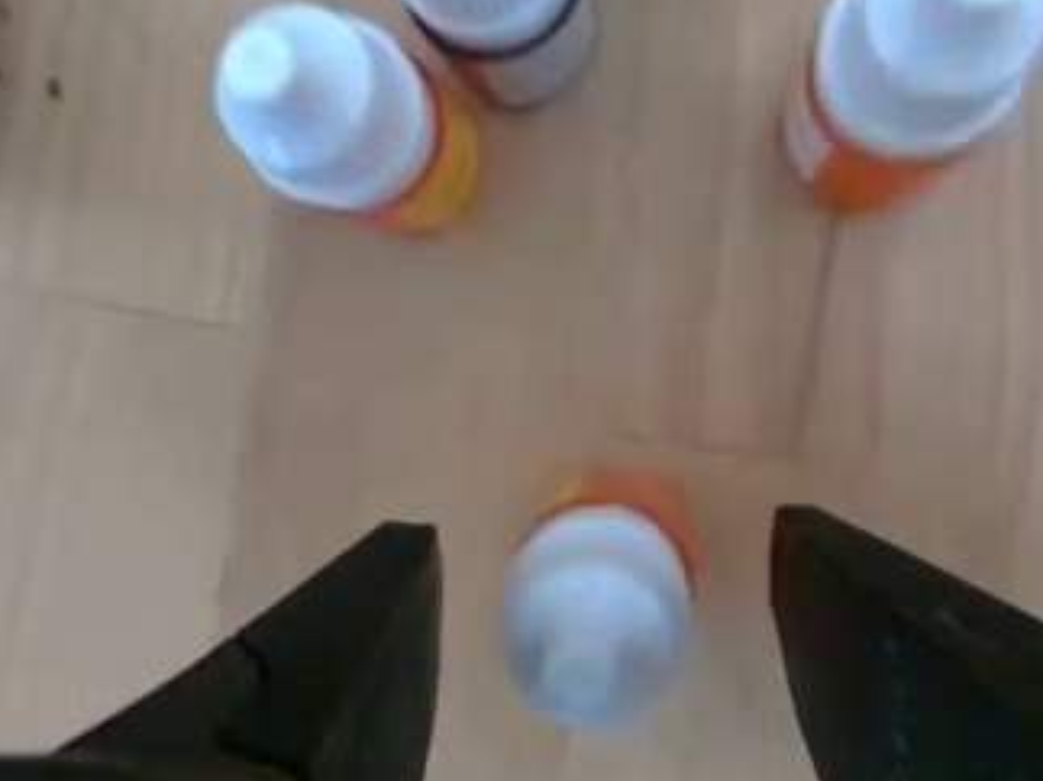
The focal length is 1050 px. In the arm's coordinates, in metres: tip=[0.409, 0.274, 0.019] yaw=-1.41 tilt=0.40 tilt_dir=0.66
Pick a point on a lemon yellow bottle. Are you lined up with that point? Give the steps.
Lemon yellow bottle: pixel (592, 608)
Where the gripper would land: (610, 543)
Gap right in the picture ≈ 0.001 m
Gap up in the picture ≈ -0.002 m
Picture right, in the arm's axes = (cos(yaw), sin(yaw)) = (cos(-1.41), sin(-1.41)) = (0.160, -0.987)
Picture up, in the arm's axes = (-sin(yaw), cos(yaw)) = (0.987, 0.160)
Move = gap right × picture right + gap up × picture up = 0.001 × (0.160, -0.987) + (-0.002) × (0.987, 0.160) = (-0.002, -0.001) m
New position = tip + move = (0.409, 0.274) + (-0.002, -0.001) = (0.407, 0.273) m
Distance to move = √((-0.002)² + (-0.001)²) = 0.002 m
Lined up (within 0.02 m)? 0.002 < 0.02, so yes
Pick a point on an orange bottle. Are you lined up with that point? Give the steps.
Orange bottle: pixel (925, 40)
Where the gripper would land: (610, 543)
Gap right in the picture ≈ 0.026 m
Gap up in the picture ≈ 0.043 m
Picture right, in the arm's axes = (cos(yaw), sin(yaw)) = (cos(-1.41), sin(-1.41)) = (0.160, -0.987)
Picture up, in the arm's axes = (-sin(yaw), cos(yaw)) = (0.987, 0.160)
Move = gap right × picture right + gap up × picture up = 0.026 × (0.160, -0.987) + 0.043 × (0.987, 0.160) = (0.047, -0.019) m
New position = tip + move = (0.409, 0.274) + (0.047, -0.019) = (0.456, 0.255) m
Distance to move = √(0.047² + (-0.019)²) = 0.051 m
Lined up (within 0.02 m)? 0.051 ≥ 0.02, so no
